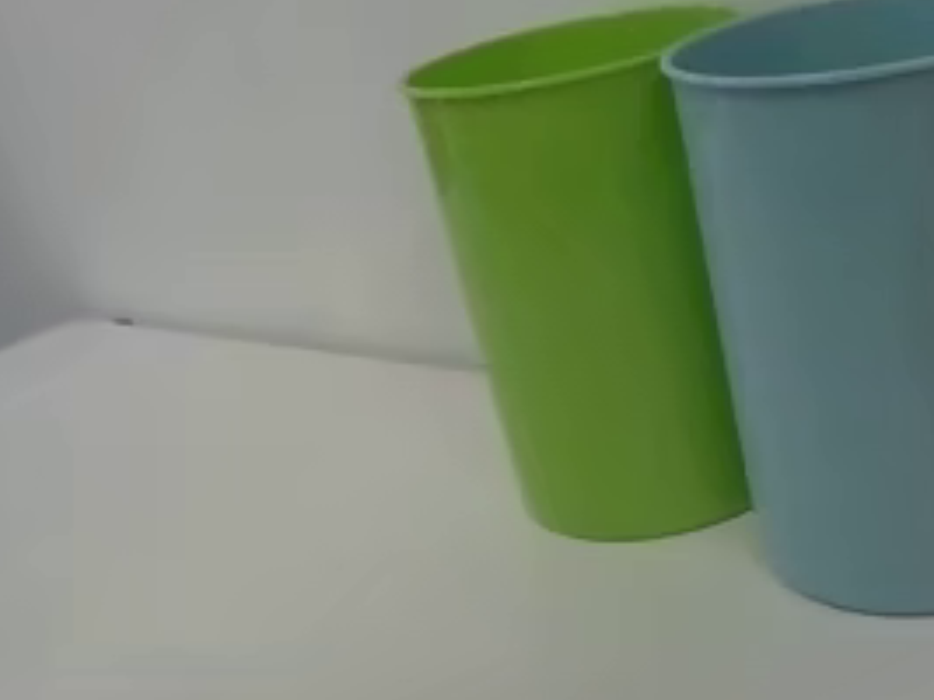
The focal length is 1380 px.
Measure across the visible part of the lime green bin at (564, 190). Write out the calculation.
Actual size ≈ 25.8 cm
Opposite edges: (567, 22), (586, 536)
Size in the image = √((586 − 567)² + (536 − 22)²) = 514 px
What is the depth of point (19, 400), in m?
1.029
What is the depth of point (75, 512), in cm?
81.1
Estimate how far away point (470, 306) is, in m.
0.644
